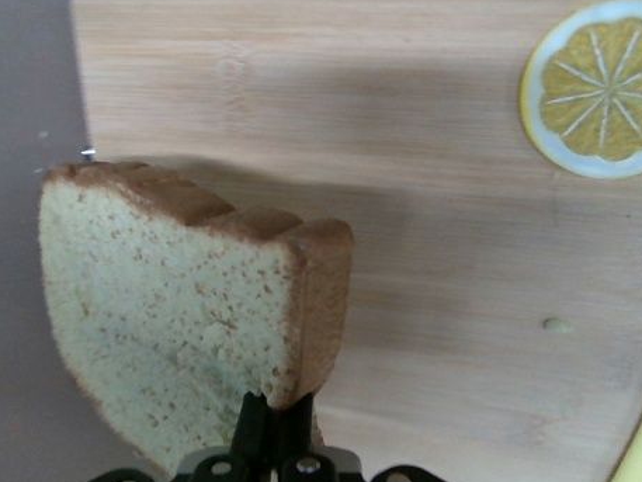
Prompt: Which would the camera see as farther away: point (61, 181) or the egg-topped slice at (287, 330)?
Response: Not visible.

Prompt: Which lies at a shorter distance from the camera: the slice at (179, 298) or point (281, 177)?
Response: The slice at (179, 298).

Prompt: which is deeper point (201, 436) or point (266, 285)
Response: Point (201, 436).

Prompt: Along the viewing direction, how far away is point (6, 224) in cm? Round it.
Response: Roughly 28 cm.

